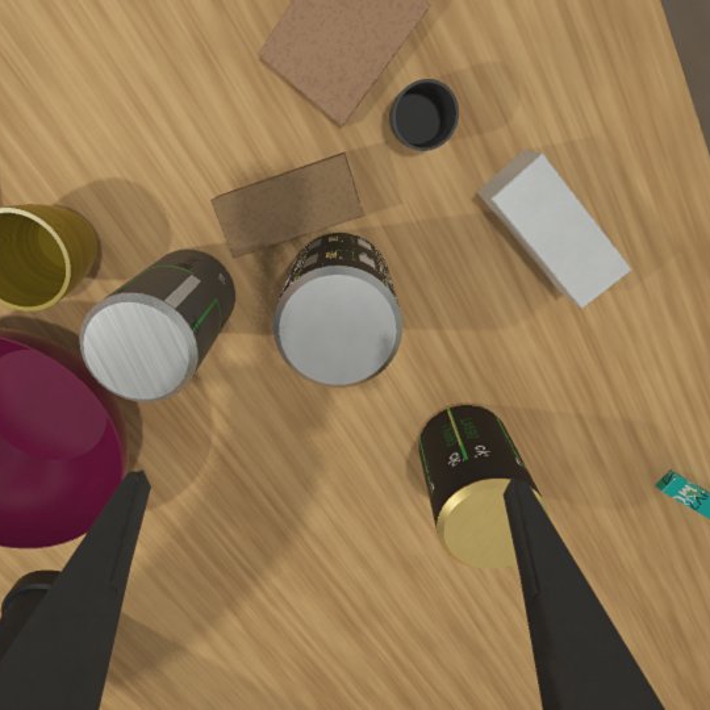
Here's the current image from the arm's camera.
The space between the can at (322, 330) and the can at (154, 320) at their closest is 41 millimeters.
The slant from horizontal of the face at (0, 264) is 84 degrees.
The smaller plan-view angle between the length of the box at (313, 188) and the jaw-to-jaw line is 19 degrees.
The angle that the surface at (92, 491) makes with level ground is 56 degrees.
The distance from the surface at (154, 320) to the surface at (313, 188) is 136 millimeters.
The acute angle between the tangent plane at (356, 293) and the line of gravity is 90 degrees.
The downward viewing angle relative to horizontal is 67 degrees.
